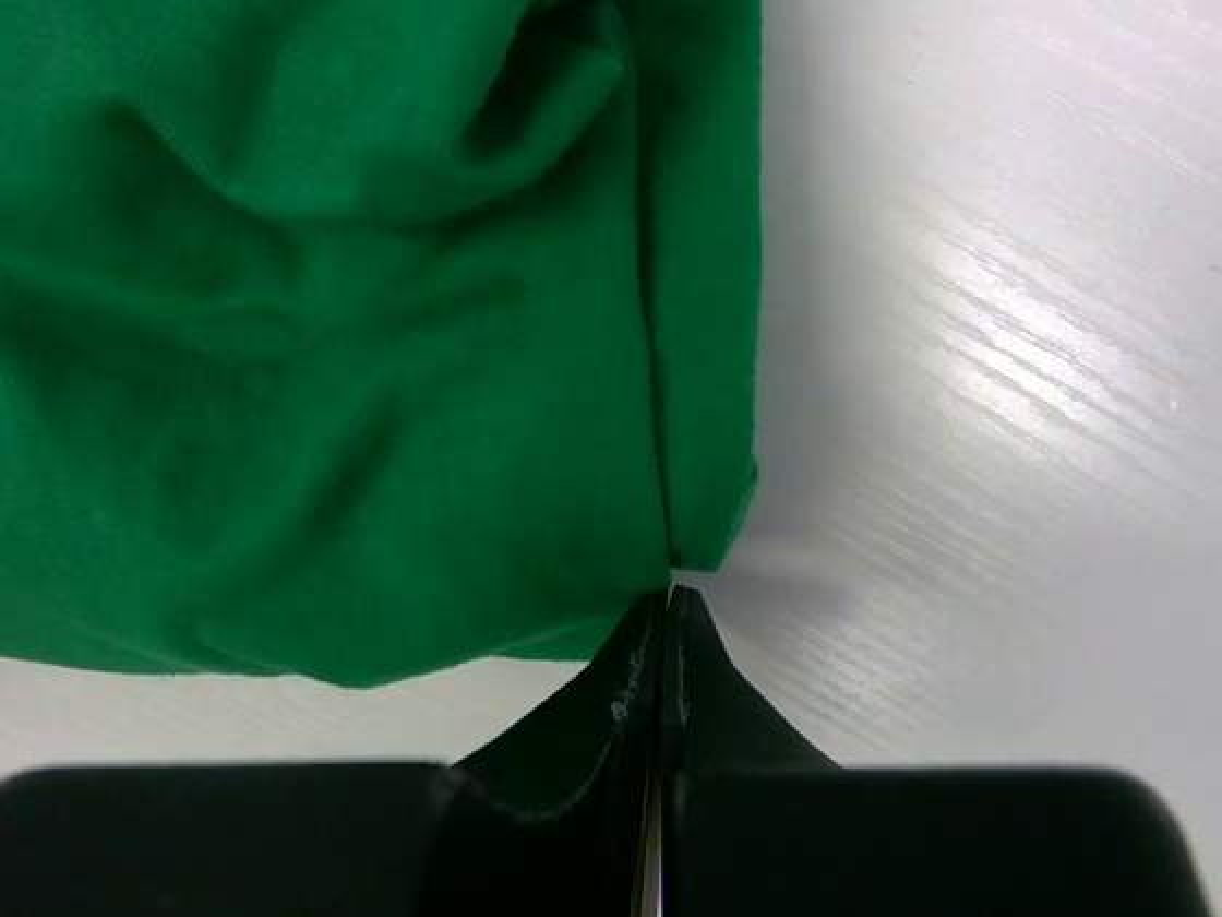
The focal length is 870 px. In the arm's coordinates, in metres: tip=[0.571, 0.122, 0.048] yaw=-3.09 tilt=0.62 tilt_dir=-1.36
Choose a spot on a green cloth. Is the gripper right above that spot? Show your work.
Green cloth: pixel (380, 260)
Where the gripper would land: (682, 582)
Error right in the picture: about -0.038 m
Error up in the picture: about 0.058 m
Picture right, in the arm's axes = (cos(yaw), sin(yaw)) = (cos(-3.09), sin(-3.09)) = (-0.999, -0.052)
Picture up, in the arm's axes = (-sin(yaw), cos(yaw)) = (0.052, -0.999)
Move = error right * picture right + error up * picture up = -0.038 * (-0.999, -0.052) + 0.058 * (0.052, -0.999) = (0.041, -0.056) m
Goal = tip + move = (0.571, 0.122) + (0.041, -0.056) = (0.612, 0.066) m
Distance to move = sqrt(0.041^2 + (-0.056)^2) = 0.069 m
Lined up (within 0.02 m)? 0.069 >= 0.02, so no
